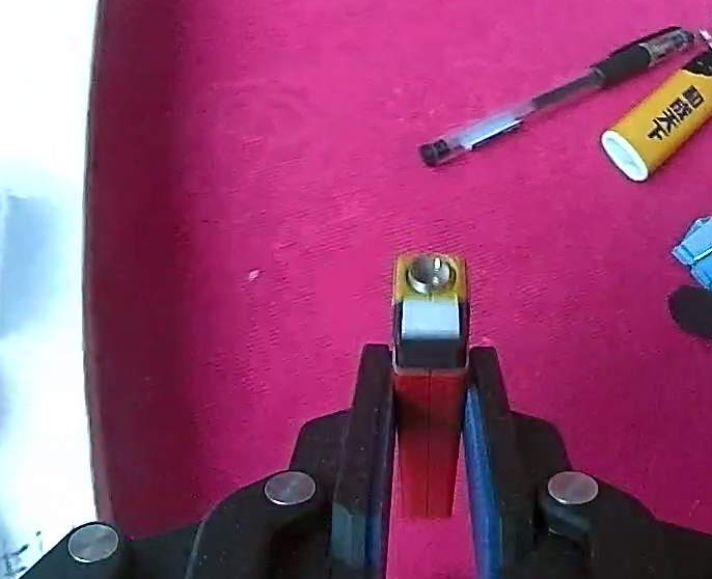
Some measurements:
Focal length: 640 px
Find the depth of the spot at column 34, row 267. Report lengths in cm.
19.3
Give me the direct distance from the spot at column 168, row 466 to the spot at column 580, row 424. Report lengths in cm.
13.5
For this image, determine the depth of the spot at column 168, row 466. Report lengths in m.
0.188
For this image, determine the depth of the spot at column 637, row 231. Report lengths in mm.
224
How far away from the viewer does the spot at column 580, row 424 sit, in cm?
20.6
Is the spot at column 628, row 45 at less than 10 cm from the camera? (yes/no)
No.
